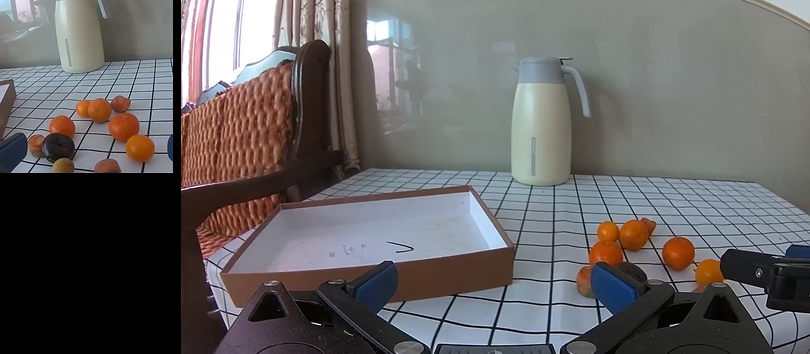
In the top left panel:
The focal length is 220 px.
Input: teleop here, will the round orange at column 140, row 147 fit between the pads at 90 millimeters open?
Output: yes
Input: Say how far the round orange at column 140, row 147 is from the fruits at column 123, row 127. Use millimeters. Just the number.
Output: 49
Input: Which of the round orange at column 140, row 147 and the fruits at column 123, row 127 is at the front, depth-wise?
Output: round orange
